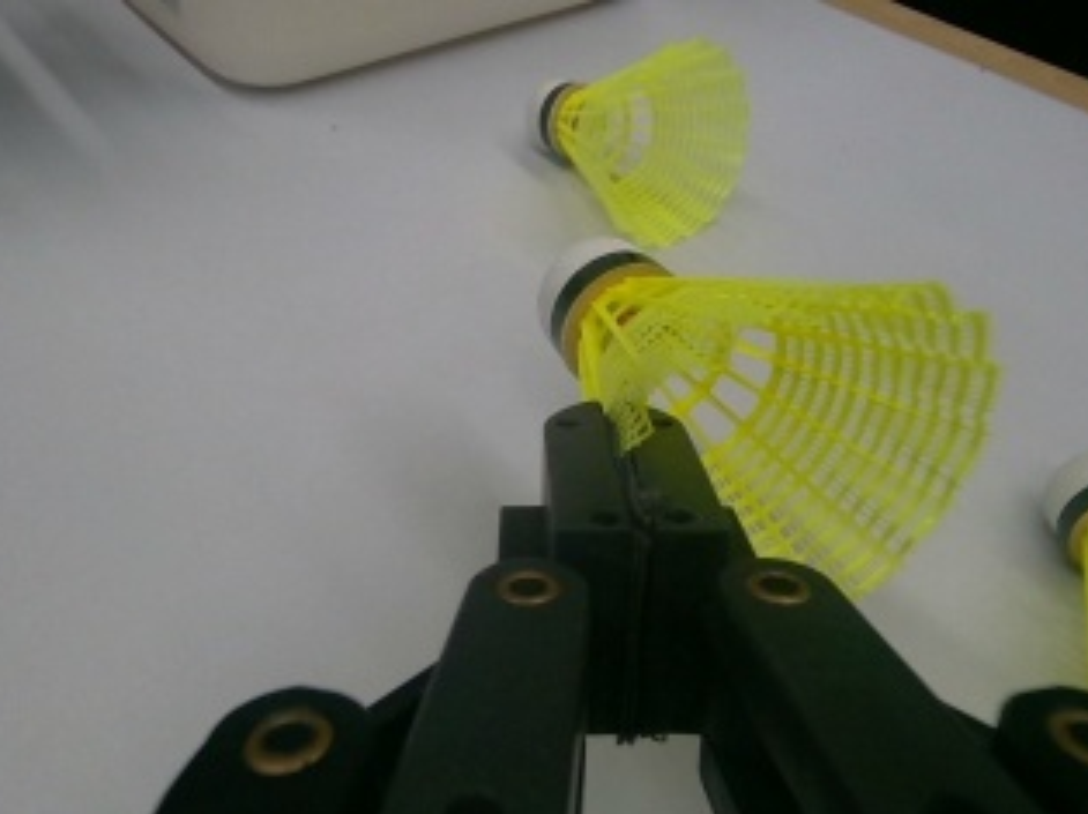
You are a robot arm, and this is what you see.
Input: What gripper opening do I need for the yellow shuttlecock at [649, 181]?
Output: 6 centimeters
